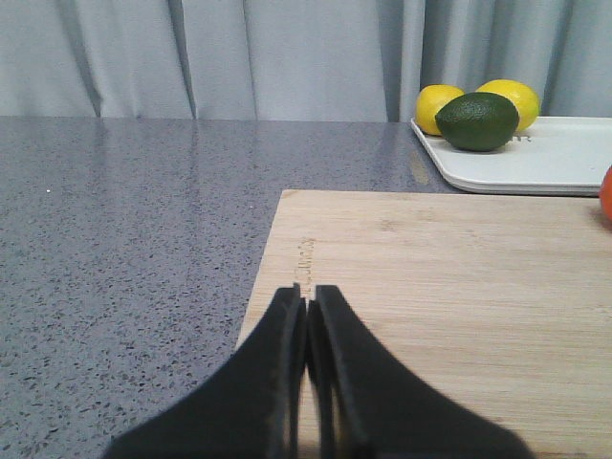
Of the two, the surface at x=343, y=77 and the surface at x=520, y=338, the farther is the surface at x=343, y=77.
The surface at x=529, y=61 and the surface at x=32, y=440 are 0.690m apart.
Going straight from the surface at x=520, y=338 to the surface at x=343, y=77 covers 0.497m.
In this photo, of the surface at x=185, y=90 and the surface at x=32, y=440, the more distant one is the surface at x=185, y=90.
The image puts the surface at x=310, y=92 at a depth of 0.660m.
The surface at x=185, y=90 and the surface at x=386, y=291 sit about 0.504m from each other.
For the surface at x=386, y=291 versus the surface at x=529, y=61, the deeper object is the surface at x=529, y=61.
